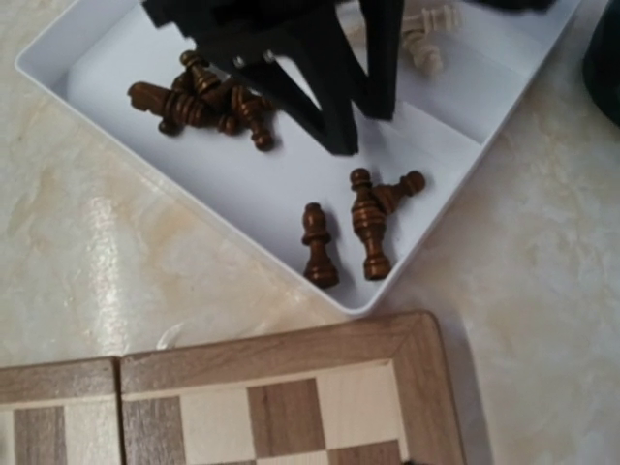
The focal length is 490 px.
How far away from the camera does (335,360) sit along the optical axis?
20.6 cm

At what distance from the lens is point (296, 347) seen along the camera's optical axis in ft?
0.688

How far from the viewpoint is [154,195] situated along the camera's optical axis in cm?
27.2

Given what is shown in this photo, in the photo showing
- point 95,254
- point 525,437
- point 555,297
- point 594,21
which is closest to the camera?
point 525,437

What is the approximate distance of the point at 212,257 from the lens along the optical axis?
256mm

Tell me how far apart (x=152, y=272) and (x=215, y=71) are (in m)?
0.127

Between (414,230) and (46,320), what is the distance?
0.671ft

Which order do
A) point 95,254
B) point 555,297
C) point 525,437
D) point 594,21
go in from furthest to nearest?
point 594,21, point 95,254, point 555,297, point 525,437

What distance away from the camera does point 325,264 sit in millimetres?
231

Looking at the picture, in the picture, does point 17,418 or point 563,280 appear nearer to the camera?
point 17,418

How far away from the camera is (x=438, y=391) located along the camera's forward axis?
19.7 centimetres

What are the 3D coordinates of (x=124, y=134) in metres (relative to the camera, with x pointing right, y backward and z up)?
(-0.110, -0.287, 0.060)

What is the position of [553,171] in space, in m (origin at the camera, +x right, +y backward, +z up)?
(0.136, -0.253, 0.033)

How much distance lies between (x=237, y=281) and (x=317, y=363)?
6.6cm

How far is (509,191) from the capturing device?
0.824 ft

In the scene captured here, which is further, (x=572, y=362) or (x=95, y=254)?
(x=95, y=254)

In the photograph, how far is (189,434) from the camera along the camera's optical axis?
200 mm

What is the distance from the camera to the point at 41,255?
0.876 feet

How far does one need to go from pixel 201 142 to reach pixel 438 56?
14.5cm

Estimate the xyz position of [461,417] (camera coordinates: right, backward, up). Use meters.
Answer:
(0.072, -0.215, -0.085)

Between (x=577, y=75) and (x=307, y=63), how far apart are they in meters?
0.197

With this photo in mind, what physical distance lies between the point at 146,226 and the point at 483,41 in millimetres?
226

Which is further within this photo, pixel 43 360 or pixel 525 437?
pixel 43 360
